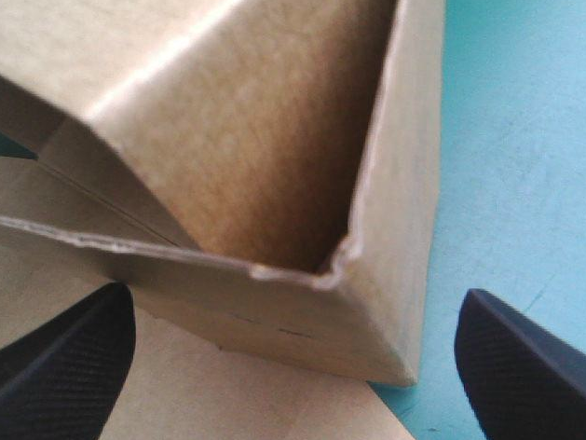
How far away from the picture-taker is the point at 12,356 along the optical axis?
83 millimetres

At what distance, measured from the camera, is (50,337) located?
0.09 meters

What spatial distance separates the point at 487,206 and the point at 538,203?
2.5 centimetres

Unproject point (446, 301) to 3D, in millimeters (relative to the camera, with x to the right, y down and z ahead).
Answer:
(77, 41, 235)

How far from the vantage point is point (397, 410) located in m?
0.22

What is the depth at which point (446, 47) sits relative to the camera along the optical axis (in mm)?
306

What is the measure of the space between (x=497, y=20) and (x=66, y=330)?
0.32 m

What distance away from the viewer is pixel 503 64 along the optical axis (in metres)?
0.29

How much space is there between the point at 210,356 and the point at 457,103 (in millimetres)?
209

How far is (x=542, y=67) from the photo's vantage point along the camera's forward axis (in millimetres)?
281

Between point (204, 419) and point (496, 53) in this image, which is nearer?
point (204, 419)

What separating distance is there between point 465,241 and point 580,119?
100 mm

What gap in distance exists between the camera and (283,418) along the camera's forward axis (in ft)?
0.75

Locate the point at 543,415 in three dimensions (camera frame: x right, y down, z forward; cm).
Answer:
(4.6, 3.5, 8.7)

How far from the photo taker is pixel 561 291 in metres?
0.23

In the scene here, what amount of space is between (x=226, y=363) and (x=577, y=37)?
11.24 inches

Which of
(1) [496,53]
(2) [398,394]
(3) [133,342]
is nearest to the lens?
(3) [133,342]

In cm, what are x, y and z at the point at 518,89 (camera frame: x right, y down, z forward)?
(13.7, -7.9, 27.8)

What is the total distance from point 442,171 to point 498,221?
0.138 ft

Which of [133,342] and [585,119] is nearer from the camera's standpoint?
[133,342]

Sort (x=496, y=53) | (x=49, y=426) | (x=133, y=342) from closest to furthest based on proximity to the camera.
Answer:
(x=49, y=426) < (x=133, y=342) < (x=496, y=53)

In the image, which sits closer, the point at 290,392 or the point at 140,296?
the point at 140,296

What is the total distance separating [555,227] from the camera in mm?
239
